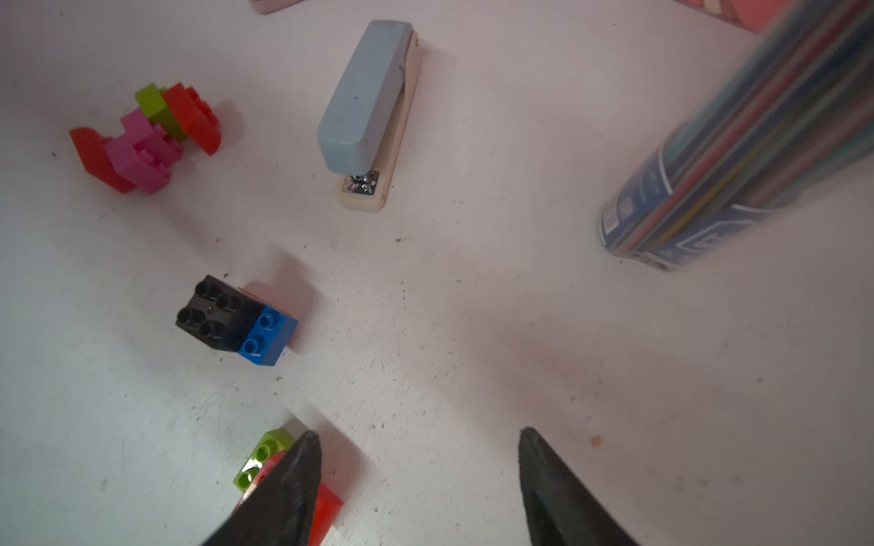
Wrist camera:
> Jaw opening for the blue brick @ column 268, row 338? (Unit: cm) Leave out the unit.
2.3
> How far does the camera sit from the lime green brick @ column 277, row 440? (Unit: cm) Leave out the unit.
19.5
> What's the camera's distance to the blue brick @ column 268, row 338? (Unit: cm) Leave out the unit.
19.0
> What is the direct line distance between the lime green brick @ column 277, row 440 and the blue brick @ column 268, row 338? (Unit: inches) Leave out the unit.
2.4
